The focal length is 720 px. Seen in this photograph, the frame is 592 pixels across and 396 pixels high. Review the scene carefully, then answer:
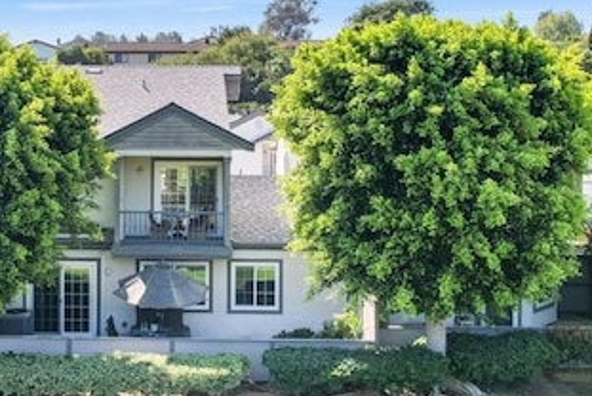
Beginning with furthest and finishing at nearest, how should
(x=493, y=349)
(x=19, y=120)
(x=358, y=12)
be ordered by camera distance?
(x=358, y=12), (x=493, y=349), (x=19, y=120)

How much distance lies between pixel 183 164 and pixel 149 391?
6552mm

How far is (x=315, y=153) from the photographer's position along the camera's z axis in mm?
15410

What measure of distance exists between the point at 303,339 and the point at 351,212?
329cm

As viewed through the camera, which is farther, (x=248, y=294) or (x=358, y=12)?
(x=358, y=12)

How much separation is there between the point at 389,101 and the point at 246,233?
20.4 ft

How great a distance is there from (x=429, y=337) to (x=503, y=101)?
531 cm

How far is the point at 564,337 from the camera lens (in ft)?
59.0

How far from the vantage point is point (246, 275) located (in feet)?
63.0

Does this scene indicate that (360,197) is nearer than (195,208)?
Yes

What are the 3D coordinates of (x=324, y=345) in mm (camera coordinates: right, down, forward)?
(555, 3181, 16359)

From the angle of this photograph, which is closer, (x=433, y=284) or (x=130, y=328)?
(x=433, y=284)

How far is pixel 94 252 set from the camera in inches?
724

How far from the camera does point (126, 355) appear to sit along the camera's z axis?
15367 millimetres

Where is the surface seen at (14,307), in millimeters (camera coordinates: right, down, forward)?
(-7288, 2876, 18064)

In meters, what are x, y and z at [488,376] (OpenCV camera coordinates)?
(3.87, 3.63, 16.19)

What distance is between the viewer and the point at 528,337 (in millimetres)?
17138

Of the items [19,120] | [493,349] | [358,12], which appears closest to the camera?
[19,120]

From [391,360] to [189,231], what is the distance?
240 inches

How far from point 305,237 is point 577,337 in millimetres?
6963

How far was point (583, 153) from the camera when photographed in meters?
15.8

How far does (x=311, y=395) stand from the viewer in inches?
620

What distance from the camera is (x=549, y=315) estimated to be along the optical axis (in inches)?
846
